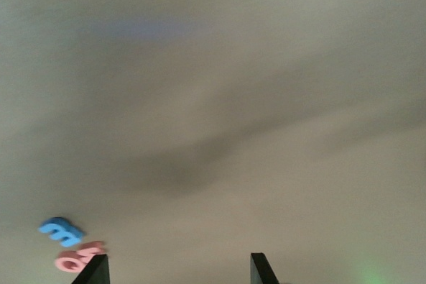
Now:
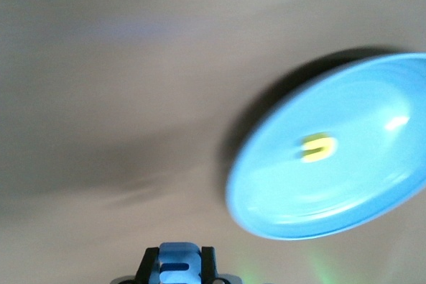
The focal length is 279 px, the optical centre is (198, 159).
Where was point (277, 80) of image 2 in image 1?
out of view
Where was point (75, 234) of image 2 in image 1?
[260, 197]
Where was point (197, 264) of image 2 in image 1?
moved
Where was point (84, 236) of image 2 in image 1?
[267, 201]
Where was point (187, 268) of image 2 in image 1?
moved
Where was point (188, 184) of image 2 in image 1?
[407, 140]
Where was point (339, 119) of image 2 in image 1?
out of view
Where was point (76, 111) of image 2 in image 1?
[333, 37]
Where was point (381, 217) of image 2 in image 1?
out of view
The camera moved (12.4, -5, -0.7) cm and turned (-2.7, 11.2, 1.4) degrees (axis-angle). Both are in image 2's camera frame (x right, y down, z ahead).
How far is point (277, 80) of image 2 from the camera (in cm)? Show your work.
In image 1: out of view, so can't triangulate
Depth by eye ≈ 18.7 cm
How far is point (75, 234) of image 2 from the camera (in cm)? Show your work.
In image 1: (260, 197)
Lens distortion: small
Without the rotation = (260, 197) rotated by (2.7, -11.2, -1.4) degrees = (205, 182)
Parallax in x = 205 - 75 = 130 px
Pixels from centre = 205 - 198 = 7 px
Depth = (focal length × move right - pixels from centre × move ahead) / parallax = (279 × 12.4 - 7 × (-0.7)) / 130 = (3459.6 - (-4.9)) / 130 = 3464.5 / 130 = 26.6 cm
